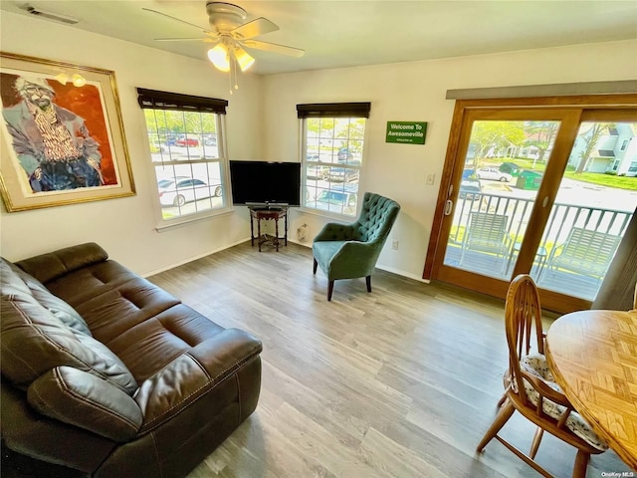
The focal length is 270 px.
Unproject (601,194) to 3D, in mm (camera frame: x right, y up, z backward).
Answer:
(2423, 379, -2299)

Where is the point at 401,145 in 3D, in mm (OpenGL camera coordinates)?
(912, 1021, -2947)

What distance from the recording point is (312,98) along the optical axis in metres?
3.40

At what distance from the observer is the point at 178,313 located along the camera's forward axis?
177 centimetres

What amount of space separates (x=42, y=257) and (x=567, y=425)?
3.35 metres

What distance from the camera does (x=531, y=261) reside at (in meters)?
2.63

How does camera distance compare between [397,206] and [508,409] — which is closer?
[508,409]

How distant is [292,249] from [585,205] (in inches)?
127

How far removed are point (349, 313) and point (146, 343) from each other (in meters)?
1.66

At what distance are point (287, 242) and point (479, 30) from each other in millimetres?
3185

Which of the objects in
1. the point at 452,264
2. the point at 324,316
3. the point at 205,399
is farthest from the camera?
the point at 452,264

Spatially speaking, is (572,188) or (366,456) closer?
(366,456)

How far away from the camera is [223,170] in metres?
3.63

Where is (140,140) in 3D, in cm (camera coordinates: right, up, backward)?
(-181, 100, -273)

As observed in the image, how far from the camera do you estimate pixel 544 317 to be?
260 centimetres

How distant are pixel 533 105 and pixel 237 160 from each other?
3.19 m

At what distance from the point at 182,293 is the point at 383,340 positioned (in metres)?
2.04

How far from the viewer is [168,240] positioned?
10.5 feet

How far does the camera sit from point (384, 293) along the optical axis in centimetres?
293

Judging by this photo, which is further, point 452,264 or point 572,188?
point 452,264

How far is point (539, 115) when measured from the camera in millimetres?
2299

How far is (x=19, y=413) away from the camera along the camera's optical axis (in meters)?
0.78

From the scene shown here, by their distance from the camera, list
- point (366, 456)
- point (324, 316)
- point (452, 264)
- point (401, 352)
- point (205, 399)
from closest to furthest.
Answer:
point (205, 399) < point (366, 456) < point (401, 352) < point (324, 316) < point (452, 264)
